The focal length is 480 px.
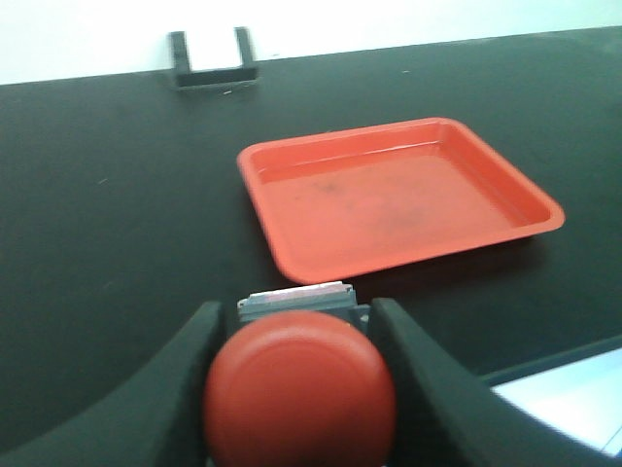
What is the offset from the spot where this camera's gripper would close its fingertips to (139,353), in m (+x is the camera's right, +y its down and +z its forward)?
(-0.144, 0.093, 0.311)

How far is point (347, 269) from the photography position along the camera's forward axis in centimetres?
47.2

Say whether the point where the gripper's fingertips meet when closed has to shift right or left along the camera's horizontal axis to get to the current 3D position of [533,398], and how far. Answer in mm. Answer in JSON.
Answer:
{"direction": "right", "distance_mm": 200}

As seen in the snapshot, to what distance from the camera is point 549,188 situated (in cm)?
63.9

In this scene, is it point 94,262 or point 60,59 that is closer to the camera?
point 94,262

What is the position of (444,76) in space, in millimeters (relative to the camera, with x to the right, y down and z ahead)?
(272, -262, 917)

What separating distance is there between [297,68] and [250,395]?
2.956ft

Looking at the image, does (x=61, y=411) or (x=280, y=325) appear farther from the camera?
(x=61, y=411)

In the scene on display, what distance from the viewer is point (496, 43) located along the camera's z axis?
1056 mm

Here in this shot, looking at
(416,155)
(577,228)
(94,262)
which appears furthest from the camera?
(416,155)

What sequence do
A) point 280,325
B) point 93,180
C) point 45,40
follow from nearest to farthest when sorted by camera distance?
1. point 280,325
2. point 93,180
3. point 45,40

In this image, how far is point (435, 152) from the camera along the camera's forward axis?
70.3cm

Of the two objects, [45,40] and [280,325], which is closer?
[280,325]

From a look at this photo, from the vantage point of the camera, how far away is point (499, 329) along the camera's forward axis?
0.461m

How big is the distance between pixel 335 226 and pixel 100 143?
1.250 feet

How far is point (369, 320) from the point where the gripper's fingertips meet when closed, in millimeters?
19

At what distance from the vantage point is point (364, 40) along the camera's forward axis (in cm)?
100.8

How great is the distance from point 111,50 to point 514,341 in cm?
80.0

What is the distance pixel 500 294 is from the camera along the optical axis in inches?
19.44

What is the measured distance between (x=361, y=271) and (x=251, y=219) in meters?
0.168

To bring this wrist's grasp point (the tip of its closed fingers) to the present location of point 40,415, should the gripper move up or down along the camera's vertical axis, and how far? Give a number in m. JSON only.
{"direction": "down", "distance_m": 0.129}

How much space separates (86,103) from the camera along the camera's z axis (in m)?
0.803

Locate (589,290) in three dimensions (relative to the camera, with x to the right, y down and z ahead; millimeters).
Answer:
(297, 77, 502)

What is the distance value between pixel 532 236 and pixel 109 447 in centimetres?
57.8

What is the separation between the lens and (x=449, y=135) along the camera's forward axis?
2.317 ft

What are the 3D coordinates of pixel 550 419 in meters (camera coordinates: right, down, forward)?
(0.212, 0.174, 0.414)
